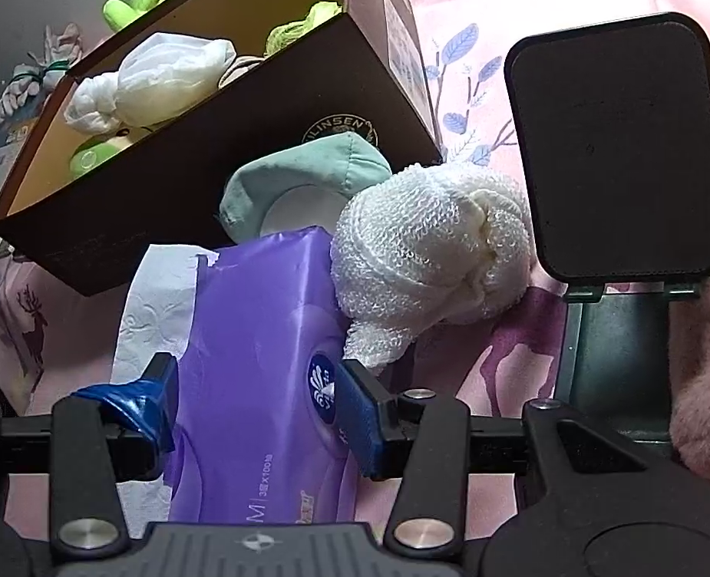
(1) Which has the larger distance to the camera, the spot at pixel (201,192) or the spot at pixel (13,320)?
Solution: the spot at pixel (13,320)
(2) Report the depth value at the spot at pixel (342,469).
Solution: around 23.8 cm
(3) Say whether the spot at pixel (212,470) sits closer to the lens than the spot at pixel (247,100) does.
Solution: yes
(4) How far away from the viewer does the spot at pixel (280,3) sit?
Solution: around 44.3 cm
